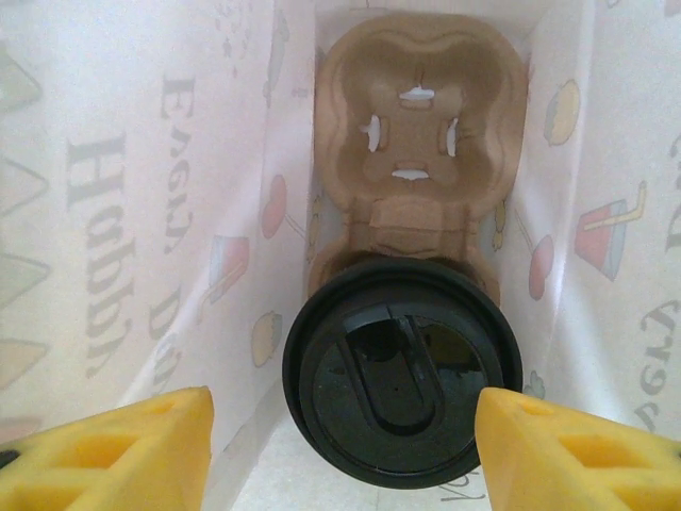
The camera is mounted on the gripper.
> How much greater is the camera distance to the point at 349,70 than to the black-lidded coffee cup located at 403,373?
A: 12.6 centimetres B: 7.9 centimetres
B
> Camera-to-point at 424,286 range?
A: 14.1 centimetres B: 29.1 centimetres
A
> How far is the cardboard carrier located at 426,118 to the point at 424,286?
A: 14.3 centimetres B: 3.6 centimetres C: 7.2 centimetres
A
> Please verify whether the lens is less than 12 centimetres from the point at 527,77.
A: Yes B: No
B
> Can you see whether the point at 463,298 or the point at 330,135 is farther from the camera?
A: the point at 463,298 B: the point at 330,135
B
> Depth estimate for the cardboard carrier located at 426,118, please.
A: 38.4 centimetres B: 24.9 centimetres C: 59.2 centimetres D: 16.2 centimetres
B
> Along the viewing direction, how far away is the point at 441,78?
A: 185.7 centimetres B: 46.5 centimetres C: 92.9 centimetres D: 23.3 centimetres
D
